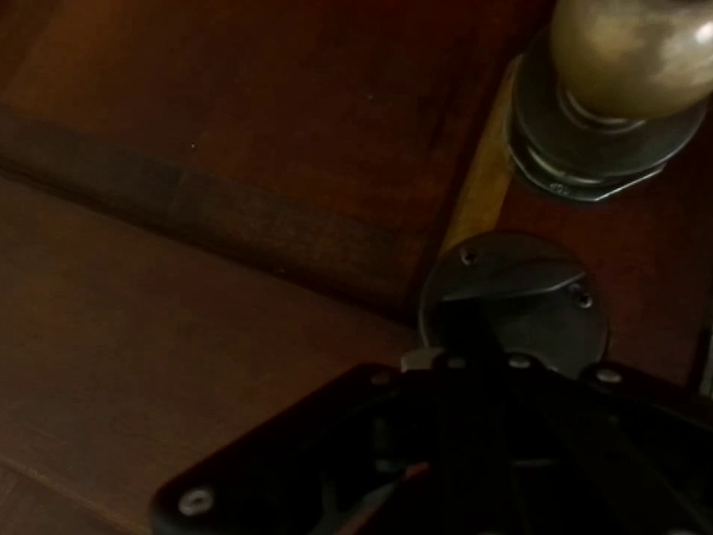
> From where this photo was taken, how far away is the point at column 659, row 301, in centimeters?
approx. 18.4 cm
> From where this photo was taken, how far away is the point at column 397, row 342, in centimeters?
approx. 19.0 cm
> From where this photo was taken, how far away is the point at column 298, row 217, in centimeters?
approx. 22.8 cm
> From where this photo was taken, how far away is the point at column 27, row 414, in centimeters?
approx. 20.1 cm
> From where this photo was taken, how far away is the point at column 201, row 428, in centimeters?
approx. 19.0 cm
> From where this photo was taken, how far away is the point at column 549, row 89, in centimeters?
approx. 18.7 cm
